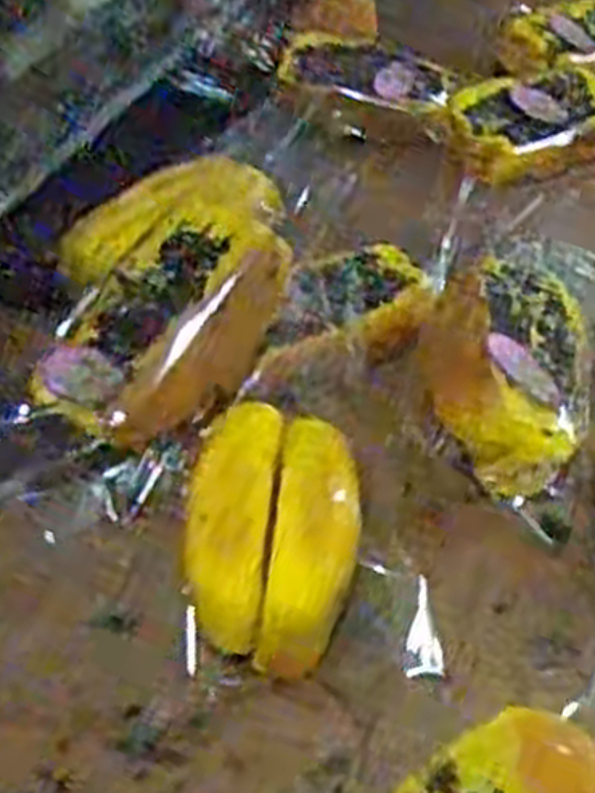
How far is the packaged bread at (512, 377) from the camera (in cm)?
54.2
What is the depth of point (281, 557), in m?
0.450
